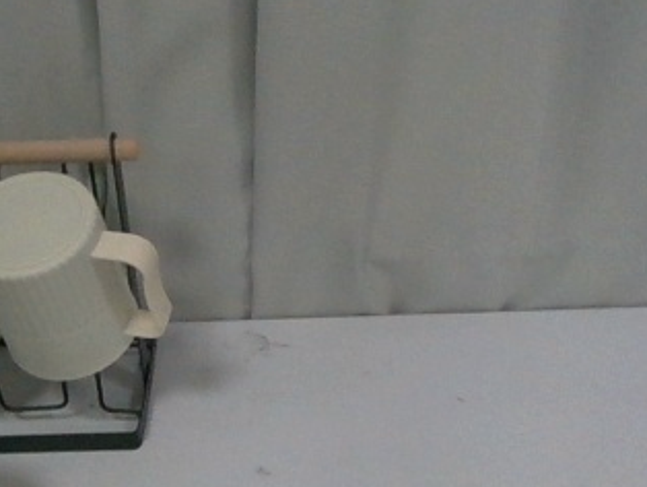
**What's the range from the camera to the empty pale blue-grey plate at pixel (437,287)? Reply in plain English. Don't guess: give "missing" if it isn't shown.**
missing

**Any grey curtain in view?**
Yes

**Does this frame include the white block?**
No

